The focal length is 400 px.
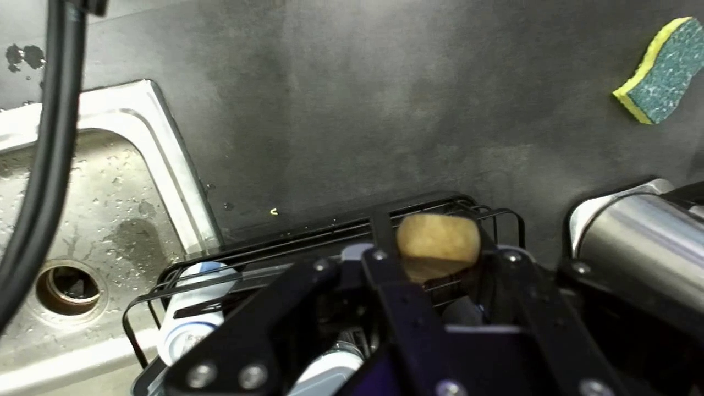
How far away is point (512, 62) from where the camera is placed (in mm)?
477

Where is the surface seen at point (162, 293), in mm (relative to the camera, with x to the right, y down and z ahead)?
(-173, 87, 367)

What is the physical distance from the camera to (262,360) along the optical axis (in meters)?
0.085

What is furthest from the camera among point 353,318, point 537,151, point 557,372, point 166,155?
point 537,151

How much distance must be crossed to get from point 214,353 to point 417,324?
0.044m

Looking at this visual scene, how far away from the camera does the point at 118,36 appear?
0.392 metres

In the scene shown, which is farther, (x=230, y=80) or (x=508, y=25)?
(x=508, y=25)

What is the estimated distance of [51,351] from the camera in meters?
0.634

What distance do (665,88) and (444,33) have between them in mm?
290

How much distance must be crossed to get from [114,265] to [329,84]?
0.435 m

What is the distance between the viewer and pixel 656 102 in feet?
1.642

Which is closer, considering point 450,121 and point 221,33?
point 221,33

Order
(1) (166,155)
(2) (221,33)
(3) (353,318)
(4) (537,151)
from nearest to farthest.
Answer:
(3) (353,318), (2) (221,33), (1) (166,155), (4) (537,151)

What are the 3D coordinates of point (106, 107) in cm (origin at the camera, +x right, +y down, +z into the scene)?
(-25.0, -9.2, 41.0)

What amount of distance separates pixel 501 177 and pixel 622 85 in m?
0.188

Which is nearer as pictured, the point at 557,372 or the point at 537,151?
the point at 557,372

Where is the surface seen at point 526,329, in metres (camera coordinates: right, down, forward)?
(0.040, 0.030, 0.092)

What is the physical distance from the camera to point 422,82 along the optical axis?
465mm

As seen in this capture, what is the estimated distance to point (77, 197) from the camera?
0.563 metres

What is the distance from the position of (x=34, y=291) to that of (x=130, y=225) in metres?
0.184

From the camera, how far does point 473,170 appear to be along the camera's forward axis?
516 millimetres

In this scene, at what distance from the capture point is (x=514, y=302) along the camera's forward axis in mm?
102

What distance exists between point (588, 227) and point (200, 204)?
1.689 ft
